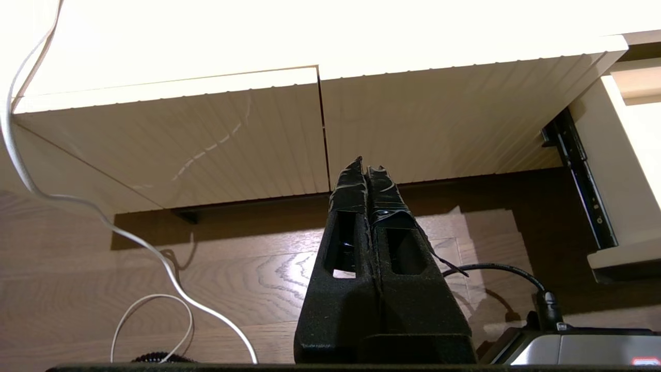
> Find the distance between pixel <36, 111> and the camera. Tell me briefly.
The camera is 330 mm from pixel <36, 111>.
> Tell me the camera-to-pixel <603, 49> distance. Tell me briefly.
Pixel <603, 49> sits about 326 mm away.
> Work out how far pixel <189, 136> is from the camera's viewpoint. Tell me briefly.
Somewhere near 395 mm.
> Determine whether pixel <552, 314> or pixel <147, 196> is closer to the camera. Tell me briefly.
The nearer one is pixel <552, 314>.
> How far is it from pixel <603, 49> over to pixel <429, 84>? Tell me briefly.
approx 167 mm
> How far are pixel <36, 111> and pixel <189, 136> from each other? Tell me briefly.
Approximately 141 mm.
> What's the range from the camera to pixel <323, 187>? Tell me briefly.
Depth: 593 mm.
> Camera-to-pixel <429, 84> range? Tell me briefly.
Looks like 350 mm.
